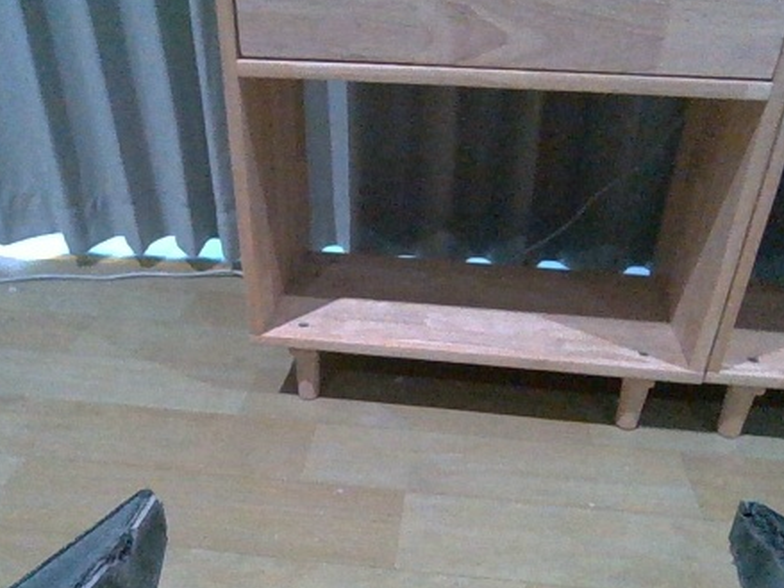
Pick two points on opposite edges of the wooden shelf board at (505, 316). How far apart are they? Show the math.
Physical span ≈ 55.6 cm
Edge pixels: (282, 299), (672, 330)
Span in pixels = sqrt((672 - 282)^2 + (330 - 299)^2) = 391 px
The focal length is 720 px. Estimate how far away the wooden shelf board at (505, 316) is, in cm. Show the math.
Distance from the camera = focal length * physical span / span in pixels = 720 * 55.6 / 391 = 102.4 cm
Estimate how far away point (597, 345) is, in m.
0.958
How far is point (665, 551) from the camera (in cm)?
80.0
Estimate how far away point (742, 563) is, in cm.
10.0
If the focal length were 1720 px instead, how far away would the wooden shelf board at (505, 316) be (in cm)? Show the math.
Distance from the camera = focal length * physical span / span in pixels = 1720 * 55.6 / 391 = 244.6 cm
